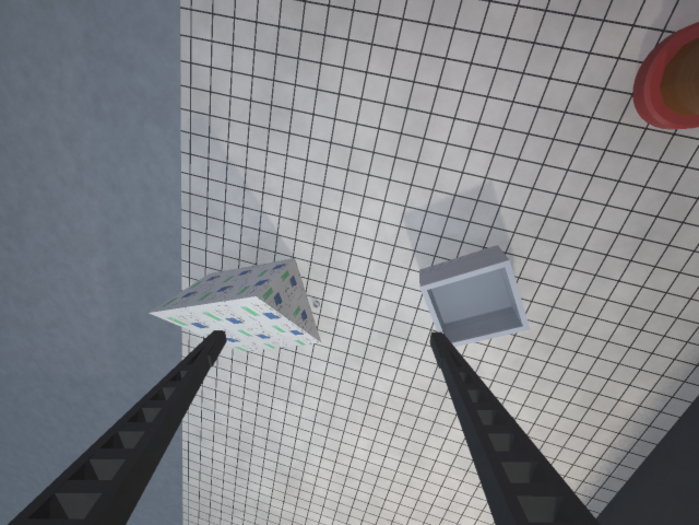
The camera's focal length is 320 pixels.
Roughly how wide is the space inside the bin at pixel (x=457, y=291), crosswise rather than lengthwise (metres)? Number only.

0.077

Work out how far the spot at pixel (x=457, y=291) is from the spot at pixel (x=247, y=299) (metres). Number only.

0.262

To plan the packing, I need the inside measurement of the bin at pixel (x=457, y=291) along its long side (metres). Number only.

0.088

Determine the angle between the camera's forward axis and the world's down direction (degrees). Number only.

23

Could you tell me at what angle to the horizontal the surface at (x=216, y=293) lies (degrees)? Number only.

90

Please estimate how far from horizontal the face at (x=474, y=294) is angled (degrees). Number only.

0

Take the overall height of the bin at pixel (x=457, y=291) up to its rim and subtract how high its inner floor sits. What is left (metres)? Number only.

0.048

